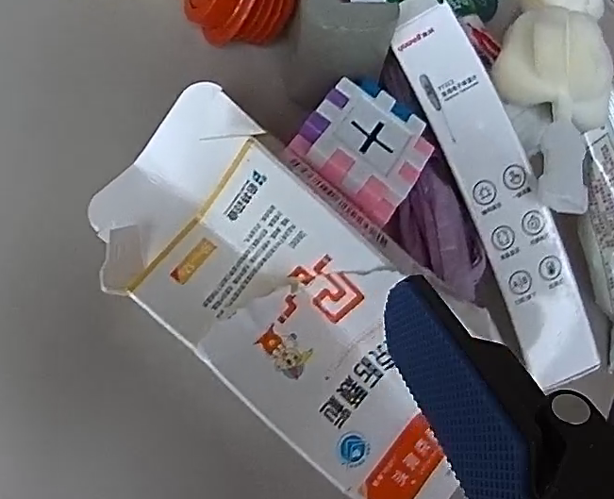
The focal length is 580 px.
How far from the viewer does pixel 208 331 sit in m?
0.17

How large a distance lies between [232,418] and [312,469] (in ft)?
0.10

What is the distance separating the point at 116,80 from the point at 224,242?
8.3 cm

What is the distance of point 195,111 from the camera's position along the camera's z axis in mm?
173

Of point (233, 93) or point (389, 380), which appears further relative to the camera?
point (233, 93)

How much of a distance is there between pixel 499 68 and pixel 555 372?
0.11 metres

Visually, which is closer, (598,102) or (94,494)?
(94,494)

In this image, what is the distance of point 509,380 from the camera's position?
0.09 metres

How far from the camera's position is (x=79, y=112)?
0.19m

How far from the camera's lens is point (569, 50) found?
18.1 centimetres

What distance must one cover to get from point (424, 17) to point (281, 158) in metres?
0.08

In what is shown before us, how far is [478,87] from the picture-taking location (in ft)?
0.64

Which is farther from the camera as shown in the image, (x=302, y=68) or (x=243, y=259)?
(x=302, y=68)

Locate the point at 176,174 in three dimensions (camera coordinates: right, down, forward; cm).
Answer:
(-4.0, -2.3, 17.5)

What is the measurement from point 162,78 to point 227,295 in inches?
3.72

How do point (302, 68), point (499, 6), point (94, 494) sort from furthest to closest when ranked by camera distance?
point (499, 6), point (302, 68), point (94, 494)

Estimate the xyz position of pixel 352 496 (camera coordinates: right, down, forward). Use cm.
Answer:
(1.8, 7.6, 16.8)

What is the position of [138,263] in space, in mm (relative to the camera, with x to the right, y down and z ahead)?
(-51, 5, 173)

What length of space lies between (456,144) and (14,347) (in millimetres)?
158

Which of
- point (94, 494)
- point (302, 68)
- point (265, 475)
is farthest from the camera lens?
point (302, 68)

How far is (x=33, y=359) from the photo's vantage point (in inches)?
6.14

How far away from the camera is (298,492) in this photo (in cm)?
17.1

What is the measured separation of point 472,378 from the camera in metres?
0.09
